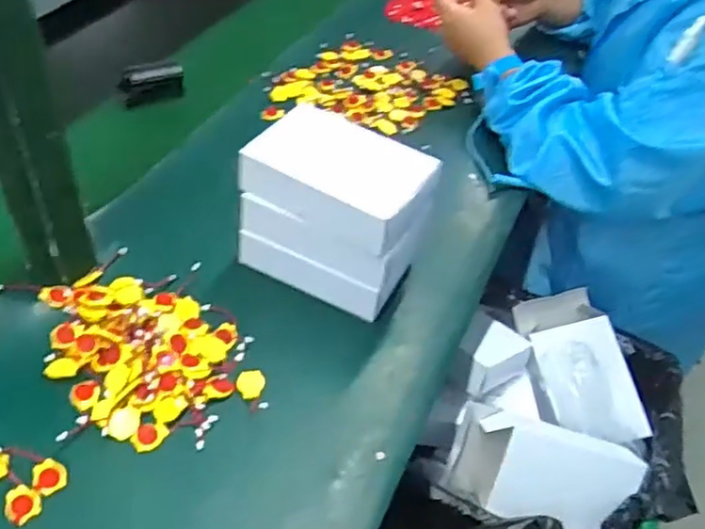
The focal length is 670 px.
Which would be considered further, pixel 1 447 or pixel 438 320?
pixel 438 320

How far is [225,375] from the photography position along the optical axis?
51.4cm

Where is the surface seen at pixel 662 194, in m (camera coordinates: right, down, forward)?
(0.343, -0.078, 0.767)

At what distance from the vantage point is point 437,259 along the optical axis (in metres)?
0.656

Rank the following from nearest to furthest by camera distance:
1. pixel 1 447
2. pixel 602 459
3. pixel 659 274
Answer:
pixel 1 447, pixel 602 459, pixel 659 274

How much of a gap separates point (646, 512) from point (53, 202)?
1.964 ft

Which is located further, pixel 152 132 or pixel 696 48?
pixel 152 132

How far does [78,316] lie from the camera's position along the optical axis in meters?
0.525

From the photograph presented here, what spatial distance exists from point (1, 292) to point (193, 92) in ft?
1.249

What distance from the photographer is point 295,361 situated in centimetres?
54.4

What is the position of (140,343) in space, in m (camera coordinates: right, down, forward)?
(-0.165, 0.061, 0.509)

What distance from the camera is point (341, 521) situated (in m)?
0.445

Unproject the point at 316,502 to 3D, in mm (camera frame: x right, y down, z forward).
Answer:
(-25, 163, 457)

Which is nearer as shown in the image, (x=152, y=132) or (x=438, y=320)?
(x=438, y=320)

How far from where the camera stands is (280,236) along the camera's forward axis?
0.562 metres

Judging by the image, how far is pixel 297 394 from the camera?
20.49 inches

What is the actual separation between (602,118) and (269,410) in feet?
1.575

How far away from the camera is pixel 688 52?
671 mm

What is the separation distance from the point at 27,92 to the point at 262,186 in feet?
0.608

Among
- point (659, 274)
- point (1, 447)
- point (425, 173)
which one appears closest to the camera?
point (1, 447)

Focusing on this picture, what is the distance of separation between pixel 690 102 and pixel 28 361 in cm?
65.3

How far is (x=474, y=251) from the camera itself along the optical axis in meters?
0.665

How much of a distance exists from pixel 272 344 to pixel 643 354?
471 millimetres
